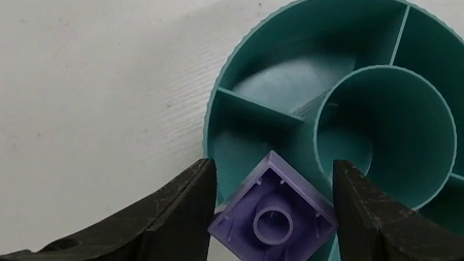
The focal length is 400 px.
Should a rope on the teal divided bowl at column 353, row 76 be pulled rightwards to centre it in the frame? No
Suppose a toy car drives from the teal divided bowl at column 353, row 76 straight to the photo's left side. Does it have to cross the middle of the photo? Yes
